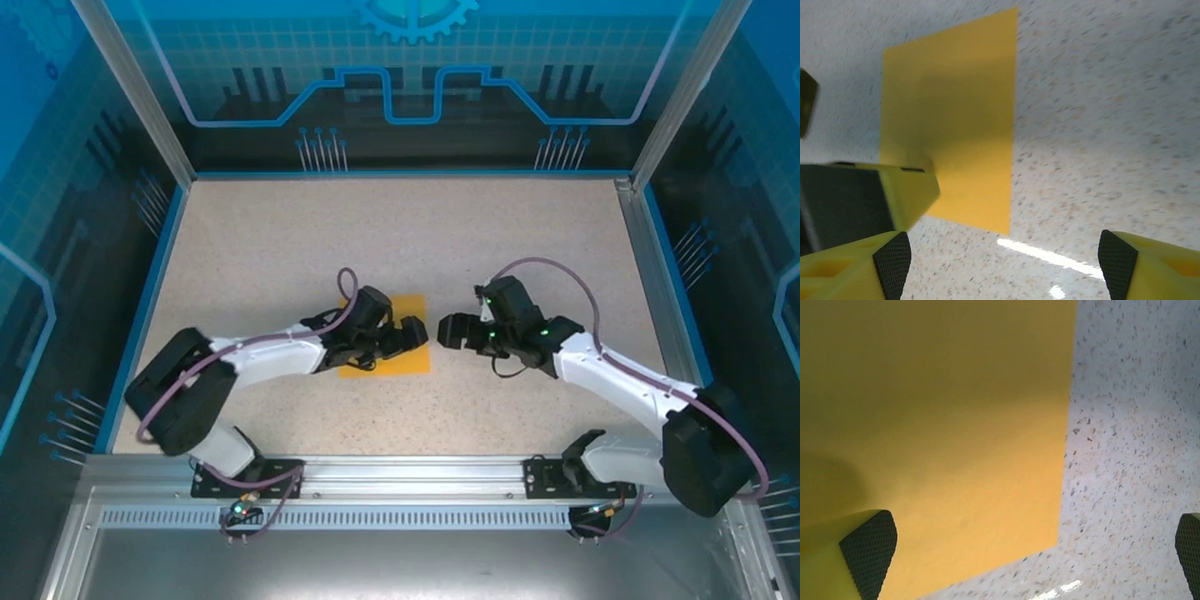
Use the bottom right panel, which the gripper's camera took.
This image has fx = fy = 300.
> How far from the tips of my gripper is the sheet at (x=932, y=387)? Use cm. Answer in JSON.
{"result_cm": 6.0}
